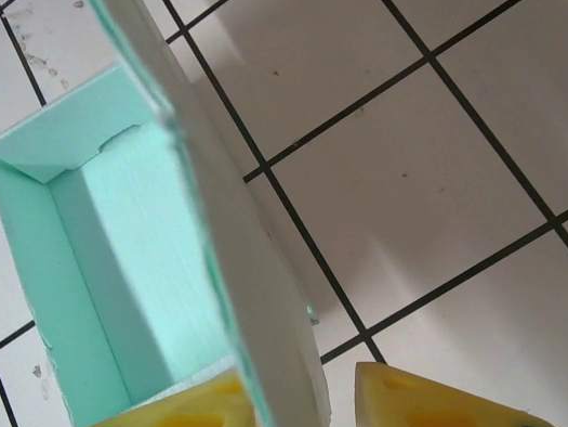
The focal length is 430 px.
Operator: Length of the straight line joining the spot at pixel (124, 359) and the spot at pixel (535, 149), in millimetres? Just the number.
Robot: 233
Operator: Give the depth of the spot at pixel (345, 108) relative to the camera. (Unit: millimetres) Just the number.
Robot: 221
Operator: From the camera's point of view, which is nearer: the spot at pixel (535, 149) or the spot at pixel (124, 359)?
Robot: spot at pixel (535, 149)
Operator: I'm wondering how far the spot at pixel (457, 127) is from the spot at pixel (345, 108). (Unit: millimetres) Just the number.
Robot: 56
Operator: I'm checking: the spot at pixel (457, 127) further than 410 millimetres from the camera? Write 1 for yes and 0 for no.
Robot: 0
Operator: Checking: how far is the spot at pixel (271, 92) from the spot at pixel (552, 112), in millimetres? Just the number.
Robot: 139
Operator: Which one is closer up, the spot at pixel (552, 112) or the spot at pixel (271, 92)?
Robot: spot at pixel (552, 112)
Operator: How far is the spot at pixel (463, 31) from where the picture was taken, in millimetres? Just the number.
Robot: 211
